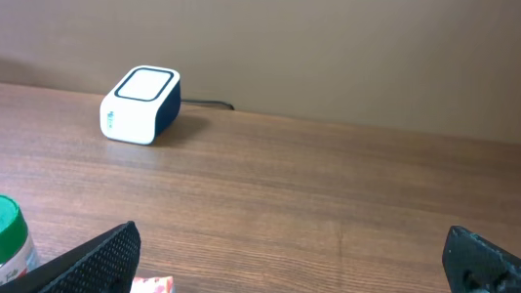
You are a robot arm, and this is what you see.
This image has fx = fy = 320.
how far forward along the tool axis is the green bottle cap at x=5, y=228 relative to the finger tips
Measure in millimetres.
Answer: 91 mm
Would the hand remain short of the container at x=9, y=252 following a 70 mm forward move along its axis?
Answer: yes
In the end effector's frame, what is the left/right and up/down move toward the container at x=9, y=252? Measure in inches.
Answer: left 7.6 in, then down 3.9 in
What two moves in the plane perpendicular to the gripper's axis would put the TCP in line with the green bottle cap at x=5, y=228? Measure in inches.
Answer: left 7.7 in, then down 3.2 in
